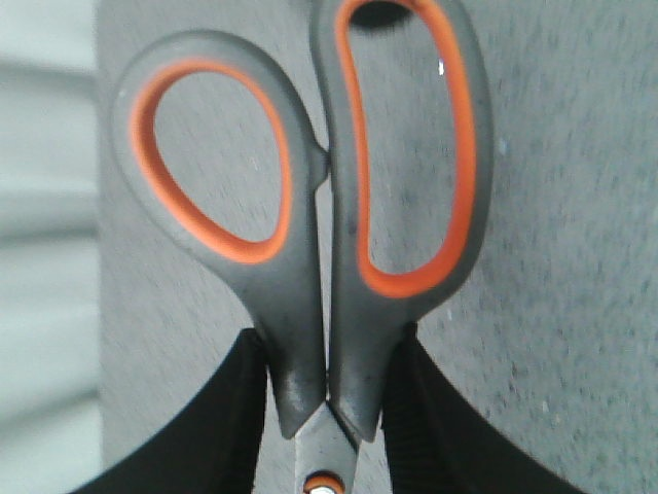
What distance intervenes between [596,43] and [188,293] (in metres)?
0.350

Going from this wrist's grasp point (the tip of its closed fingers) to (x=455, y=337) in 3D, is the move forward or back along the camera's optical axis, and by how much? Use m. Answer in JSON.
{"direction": "forward", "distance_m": 0.206}

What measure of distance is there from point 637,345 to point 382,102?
0.209 meters

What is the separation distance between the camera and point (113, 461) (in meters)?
0.493

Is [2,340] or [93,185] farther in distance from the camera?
[93,185]

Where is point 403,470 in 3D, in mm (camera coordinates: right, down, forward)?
(13, 44, 92)

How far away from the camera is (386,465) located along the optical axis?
0.349 meters

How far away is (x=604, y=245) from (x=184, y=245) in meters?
0.253

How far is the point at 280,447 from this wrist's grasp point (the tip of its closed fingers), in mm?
311

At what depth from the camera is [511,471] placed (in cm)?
6.6

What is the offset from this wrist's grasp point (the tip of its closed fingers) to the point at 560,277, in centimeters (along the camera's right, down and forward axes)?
(13.2, -0.4, 17.5)

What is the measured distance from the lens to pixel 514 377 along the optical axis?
0.305 m

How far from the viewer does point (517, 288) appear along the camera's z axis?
0.303 metres

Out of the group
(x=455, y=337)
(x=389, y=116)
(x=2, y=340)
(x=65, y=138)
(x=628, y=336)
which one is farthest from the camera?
(x=65, y=138)

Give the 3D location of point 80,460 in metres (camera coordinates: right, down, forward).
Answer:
(-0.236, 0.221, 0.484)

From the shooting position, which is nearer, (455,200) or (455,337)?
(455,200)

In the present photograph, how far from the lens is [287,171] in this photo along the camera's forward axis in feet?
0.322

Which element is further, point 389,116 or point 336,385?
point 389,116

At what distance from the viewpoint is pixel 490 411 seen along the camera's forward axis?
312 millimetres

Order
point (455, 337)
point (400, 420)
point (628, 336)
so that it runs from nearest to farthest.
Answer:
point (400, 420) → point (628, 336) → point (455, 337)

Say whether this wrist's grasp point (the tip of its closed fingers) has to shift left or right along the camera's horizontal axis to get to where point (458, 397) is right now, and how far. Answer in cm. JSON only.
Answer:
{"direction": "right", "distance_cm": 2.2}

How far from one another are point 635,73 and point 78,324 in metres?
0.483

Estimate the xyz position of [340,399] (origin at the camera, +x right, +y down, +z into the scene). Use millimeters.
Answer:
(2, 37, 108)

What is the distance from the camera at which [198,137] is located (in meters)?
0.433

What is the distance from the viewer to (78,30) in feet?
1.575

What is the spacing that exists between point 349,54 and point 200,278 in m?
0.366

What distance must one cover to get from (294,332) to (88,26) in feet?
1.613
